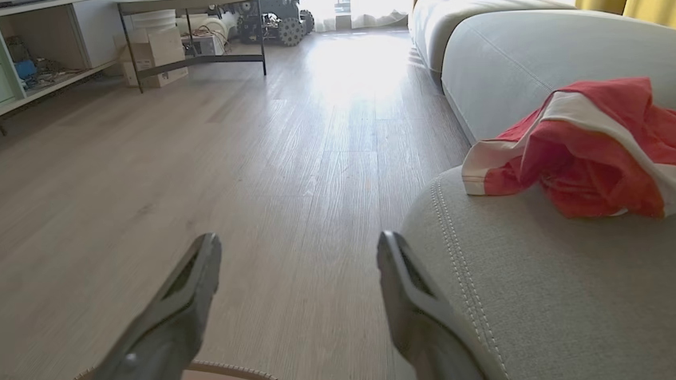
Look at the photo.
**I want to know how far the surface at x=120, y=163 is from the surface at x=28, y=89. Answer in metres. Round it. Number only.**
0.8

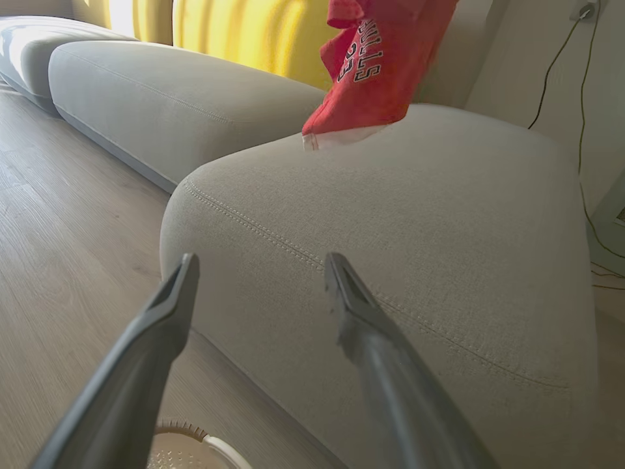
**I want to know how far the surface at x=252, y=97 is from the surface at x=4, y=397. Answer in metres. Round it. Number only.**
0.8

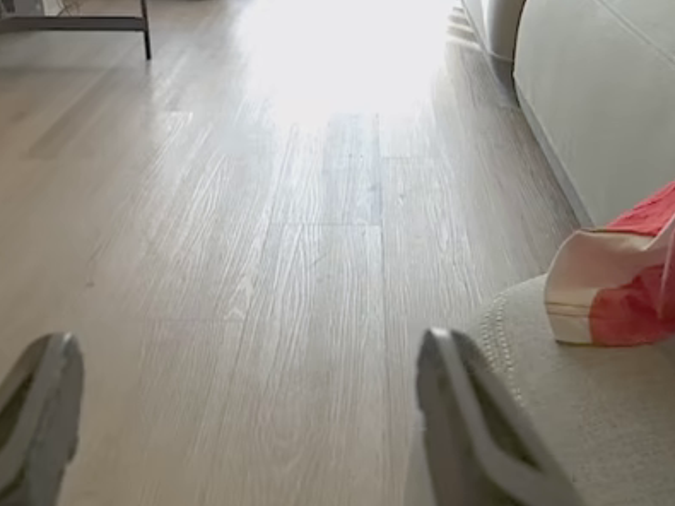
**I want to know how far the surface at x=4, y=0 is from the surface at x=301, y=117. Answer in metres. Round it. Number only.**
1.4

